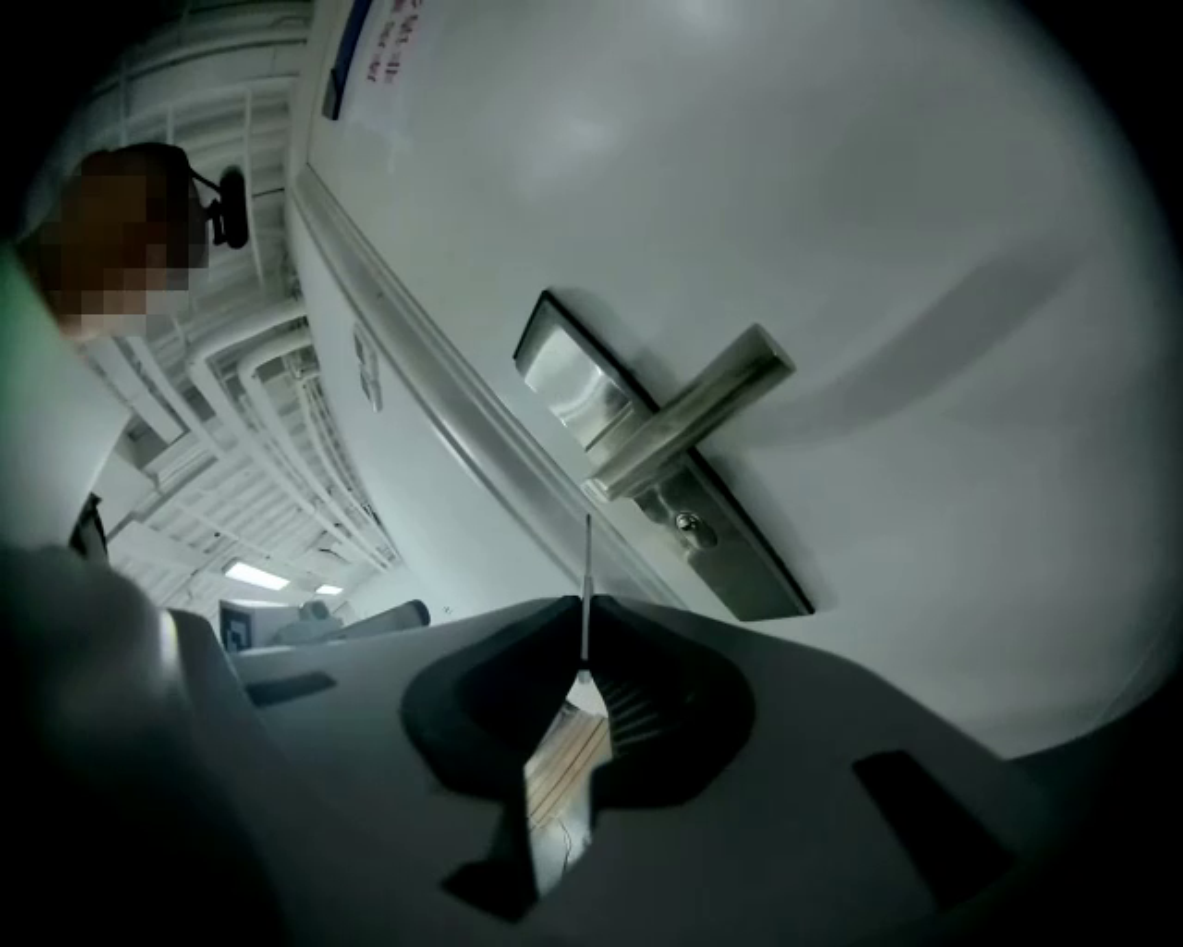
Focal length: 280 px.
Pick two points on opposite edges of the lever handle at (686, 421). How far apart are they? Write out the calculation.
Real size ≈ 2.0 cm
Edge pixels: (669, 400), (701, 439)
Size in the image = √((701 - 669)² + (439 - 400)²) = 50 px
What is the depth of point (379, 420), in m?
0.645
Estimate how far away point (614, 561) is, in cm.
30.1
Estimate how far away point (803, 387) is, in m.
0.123
